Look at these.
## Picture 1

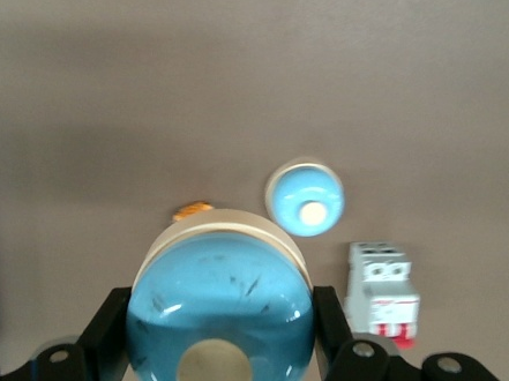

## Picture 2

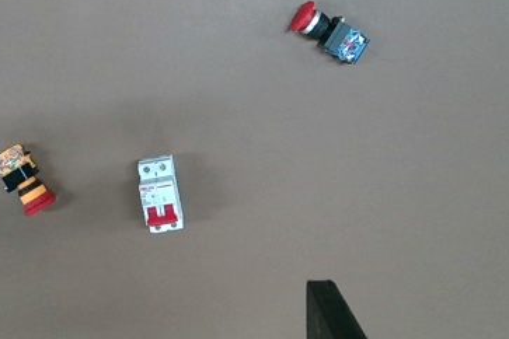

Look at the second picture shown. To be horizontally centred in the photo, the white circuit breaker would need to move right.
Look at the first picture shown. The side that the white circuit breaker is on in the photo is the right.
